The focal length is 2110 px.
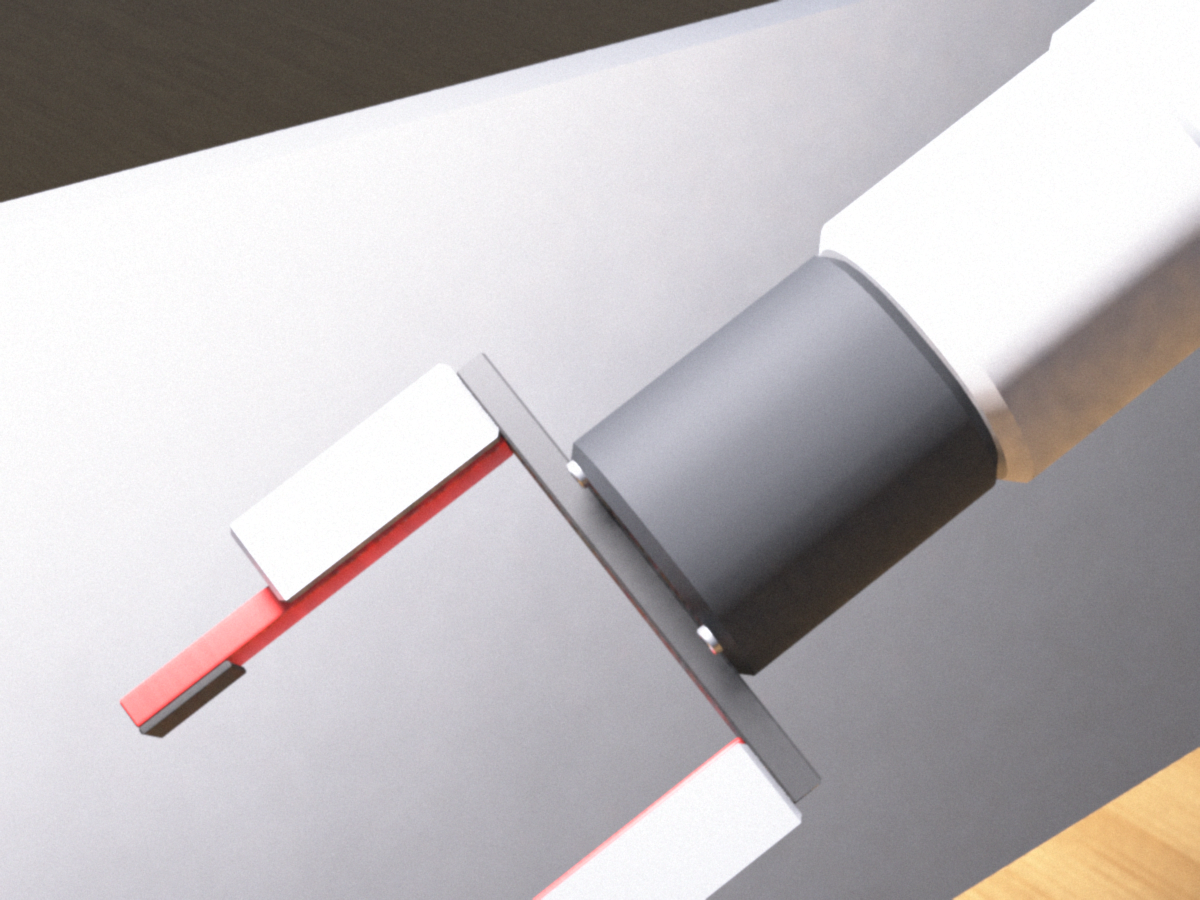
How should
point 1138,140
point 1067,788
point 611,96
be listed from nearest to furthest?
point 1138,140 < point 611,96 < point 1067,788

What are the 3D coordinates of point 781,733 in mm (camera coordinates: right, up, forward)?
(29, -45, 337)

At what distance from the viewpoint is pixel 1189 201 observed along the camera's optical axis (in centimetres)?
33.3

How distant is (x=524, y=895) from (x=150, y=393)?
0.976 ft

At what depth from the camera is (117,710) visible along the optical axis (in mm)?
677

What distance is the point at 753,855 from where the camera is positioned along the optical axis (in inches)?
13.19

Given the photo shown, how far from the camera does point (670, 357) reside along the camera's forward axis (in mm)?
781

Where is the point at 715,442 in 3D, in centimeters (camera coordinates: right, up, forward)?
(1.8, 0.1, 33.5)

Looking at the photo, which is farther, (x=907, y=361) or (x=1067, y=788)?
(x=1067, y=788)

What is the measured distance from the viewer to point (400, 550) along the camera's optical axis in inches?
28.74

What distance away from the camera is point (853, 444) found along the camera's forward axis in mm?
333

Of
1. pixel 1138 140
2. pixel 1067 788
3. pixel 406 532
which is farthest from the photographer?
pixel 1067 788

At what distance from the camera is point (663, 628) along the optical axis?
342 millimetres

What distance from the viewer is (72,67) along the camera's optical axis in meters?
4.055

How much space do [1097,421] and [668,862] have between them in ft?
0.331

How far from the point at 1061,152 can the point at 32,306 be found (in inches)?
14.10

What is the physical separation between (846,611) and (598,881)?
1.908 feet

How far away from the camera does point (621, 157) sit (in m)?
0.729

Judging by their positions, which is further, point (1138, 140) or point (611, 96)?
point (611, 96)

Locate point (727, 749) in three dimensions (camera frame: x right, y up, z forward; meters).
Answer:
(0.021, -0.049, 0.342)

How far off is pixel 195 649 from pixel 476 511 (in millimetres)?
396

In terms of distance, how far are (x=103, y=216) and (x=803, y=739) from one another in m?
0.435

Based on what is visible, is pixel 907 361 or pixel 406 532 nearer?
pixel 907 361
